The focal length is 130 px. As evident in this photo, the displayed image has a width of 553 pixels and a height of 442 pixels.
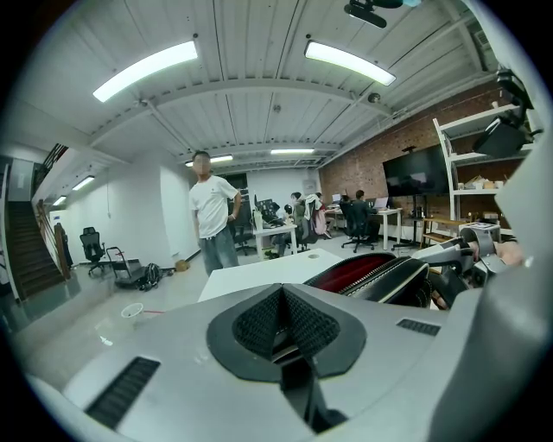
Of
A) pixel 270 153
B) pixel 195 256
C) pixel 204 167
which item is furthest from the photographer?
pixel 270 153

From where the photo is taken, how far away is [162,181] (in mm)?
2269

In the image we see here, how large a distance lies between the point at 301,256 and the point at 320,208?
5.649 feet

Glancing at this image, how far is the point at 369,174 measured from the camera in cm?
286.8

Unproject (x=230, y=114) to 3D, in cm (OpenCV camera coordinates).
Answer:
(-88.7, -194.1, 191.0)

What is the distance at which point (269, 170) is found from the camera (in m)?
4.600

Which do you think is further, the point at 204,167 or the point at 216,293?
the point at 204,167

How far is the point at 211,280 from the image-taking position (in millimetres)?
490

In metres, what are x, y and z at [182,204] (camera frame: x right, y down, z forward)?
(-2.626, -0.457, 3.089)

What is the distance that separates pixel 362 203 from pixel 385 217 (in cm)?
50.9

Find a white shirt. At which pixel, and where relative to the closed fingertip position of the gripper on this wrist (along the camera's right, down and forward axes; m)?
[212,216], offset (-0.670, -0.100, 1.119)

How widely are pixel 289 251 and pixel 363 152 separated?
125.20 inches

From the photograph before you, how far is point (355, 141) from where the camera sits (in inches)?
116.29

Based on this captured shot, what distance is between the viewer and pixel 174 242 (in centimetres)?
248.6

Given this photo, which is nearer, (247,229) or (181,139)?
(181,139)

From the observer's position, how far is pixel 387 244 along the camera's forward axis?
88.19 inches

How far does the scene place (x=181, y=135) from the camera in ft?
6.802

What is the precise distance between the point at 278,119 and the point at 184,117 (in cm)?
179.9
